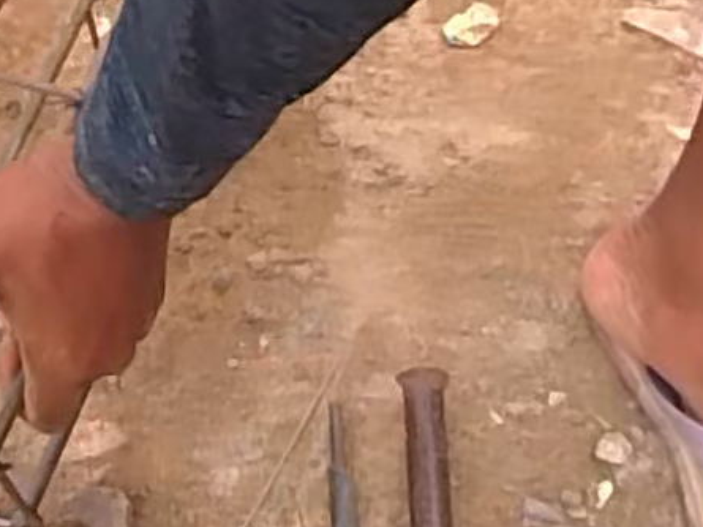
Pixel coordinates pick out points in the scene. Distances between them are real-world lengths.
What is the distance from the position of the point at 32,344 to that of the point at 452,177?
332 mm

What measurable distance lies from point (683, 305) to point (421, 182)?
0.20m

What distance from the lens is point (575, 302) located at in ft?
2.15

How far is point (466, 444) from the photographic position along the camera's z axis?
594 millimetres

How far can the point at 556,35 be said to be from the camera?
782 millimetres

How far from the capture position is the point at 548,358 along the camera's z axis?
2.077 feet

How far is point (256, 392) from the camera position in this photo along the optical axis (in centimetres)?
60.9

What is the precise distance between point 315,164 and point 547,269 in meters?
0.16

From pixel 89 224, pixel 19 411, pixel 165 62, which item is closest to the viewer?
pixel 165 62

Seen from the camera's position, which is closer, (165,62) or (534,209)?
(165,62)

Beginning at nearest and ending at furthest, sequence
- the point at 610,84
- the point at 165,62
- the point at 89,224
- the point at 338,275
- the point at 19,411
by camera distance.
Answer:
the point at 165,62 < the point at 89,224 < the point at 19,411 < the point at 338,275 < the point at 610,84

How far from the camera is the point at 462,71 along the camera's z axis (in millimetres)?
761

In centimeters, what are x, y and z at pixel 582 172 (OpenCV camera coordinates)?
(14.2, -5.5, 70.5)

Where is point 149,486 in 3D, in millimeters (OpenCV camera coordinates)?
(-110, 122, 573)

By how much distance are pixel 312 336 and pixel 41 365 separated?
8.23 inches

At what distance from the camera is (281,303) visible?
64.5 cm

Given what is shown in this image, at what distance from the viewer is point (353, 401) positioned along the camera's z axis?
0.60 m

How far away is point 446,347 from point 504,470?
0.08m

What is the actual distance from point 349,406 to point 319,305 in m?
0.07

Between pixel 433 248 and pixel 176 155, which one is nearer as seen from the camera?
pixel 176 155

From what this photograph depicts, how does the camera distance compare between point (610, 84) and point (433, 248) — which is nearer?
point (433, 248)

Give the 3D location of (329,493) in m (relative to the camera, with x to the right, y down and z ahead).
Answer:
(-0.012, 0.125, 0.577)

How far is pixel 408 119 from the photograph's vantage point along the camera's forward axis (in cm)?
73.6
